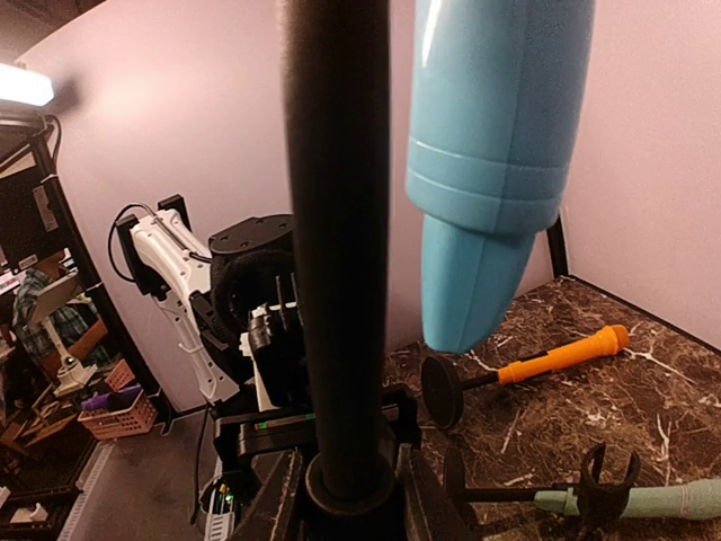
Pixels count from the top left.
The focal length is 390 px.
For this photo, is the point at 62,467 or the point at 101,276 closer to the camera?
the point at 101,276
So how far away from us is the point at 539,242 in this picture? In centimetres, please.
85.4 cm
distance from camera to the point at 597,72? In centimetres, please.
51.2 cm
